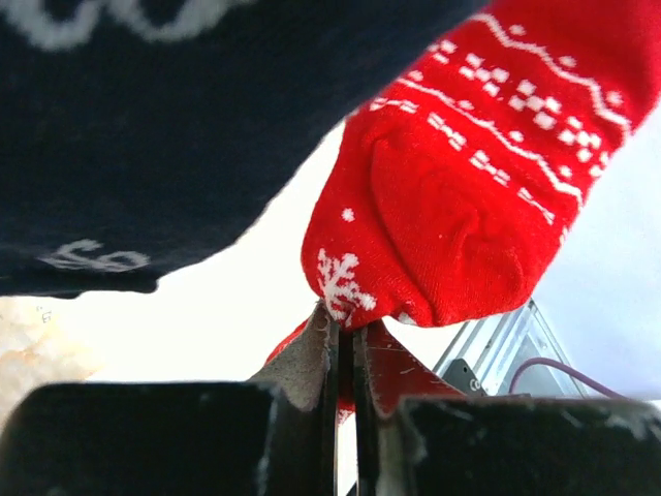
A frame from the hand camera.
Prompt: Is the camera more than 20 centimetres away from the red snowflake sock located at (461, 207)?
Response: no

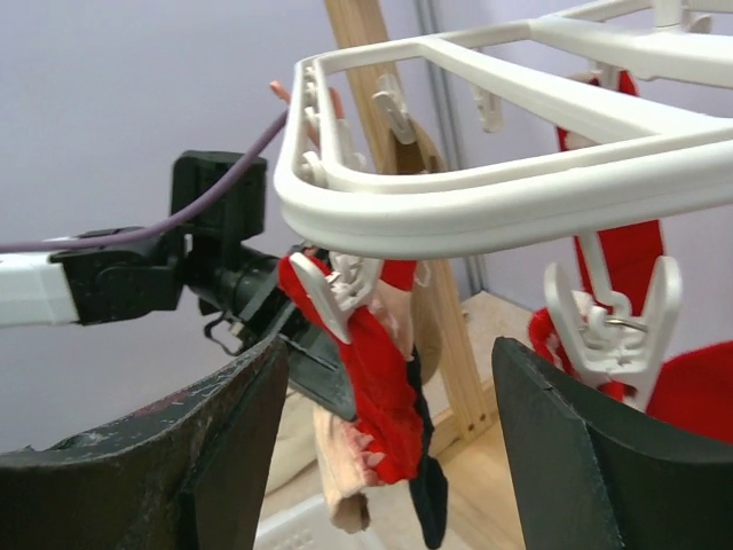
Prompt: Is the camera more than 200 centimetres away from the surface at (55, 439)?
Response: no

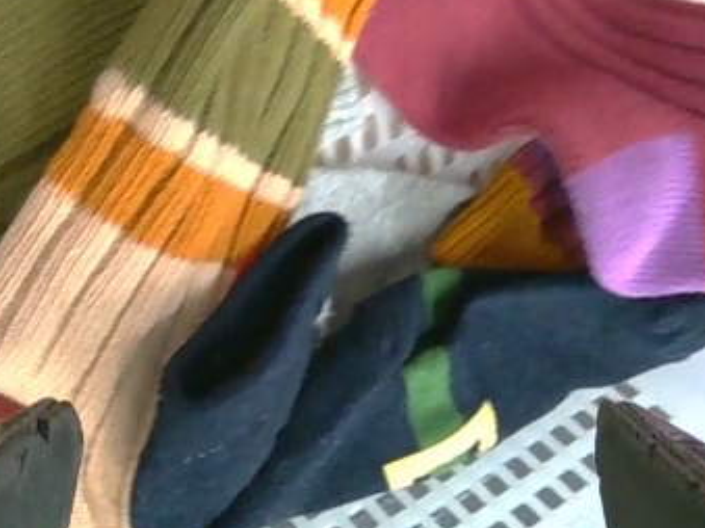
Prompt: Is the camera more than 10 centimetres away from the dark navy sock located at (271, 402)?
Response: yes

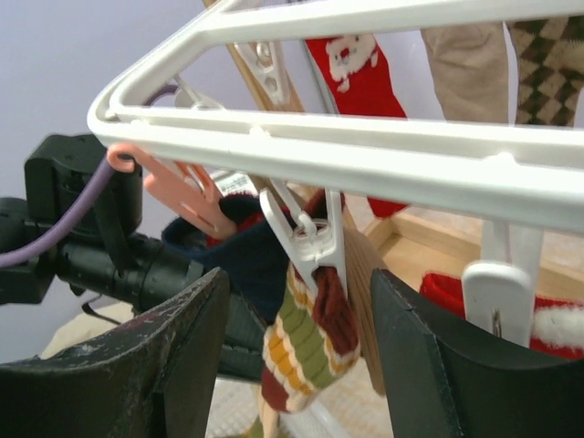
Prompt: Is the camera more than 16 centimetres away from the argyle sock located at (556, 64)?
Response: yes

